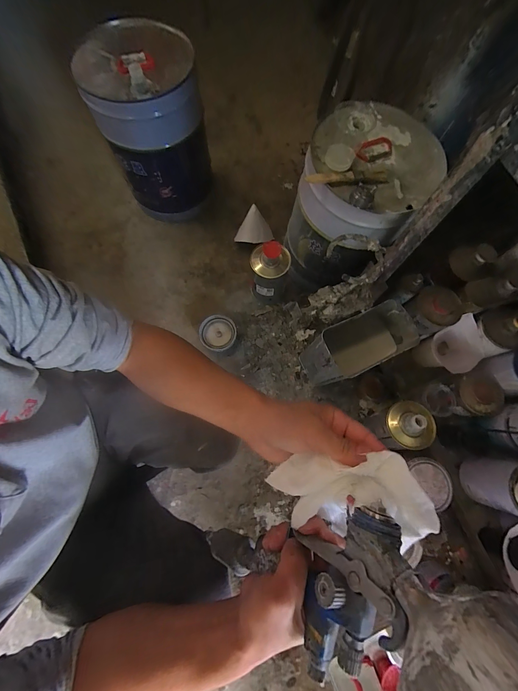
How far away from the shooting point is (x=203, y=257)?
0.823 meters

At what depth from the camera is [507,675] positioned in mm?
119

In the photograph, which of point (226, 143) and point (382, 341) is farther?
point (226, 143)

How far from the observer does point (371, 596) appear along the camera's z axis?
7.52 inches

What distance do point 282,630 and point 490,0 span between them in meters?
0.888

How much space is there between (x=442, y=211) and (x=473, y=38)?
0.379m

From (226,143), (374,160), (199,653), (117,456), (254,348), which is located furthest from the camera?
(226,143)

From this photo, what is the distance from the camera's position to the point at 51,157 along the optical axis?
2.822 feet

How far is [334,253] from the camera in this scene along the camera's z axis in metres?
0.631

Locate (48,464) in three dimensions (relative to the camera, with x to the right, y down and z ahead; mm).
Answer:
(-232, 132, 300)

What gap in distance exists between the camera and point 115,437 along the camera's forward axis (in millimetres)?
391

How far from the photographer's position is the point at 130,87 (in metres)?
0.545

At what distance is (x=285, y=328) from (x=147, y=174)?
534 millimetres

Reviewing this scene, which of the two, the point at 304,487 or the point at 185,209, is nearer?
the point at 304,487

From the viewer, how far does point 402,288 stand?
2.007ft

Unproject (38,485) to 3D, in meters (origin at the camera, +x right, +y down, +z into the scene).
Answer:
(-0.235, 0.149, 0.289)

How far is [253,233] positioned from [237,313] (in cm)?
24.9

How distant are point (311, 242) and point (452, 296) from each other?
1.072 feet

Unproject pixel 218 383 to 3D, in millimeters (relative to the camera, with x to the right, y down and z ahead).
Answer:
(-44, 41, 292)

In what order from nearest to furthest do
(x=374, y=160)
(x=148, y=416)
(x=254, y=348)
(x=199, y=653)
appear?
(x=199, y=653)
(x=148, y=416)
(x=374, y=160)
(x=254, y=348)

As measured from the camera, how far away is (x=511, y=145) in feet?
0.954

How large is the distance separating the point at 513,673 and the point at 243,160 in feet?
3.499

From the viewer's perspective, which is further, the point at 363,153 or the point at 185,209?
the point at 185,209
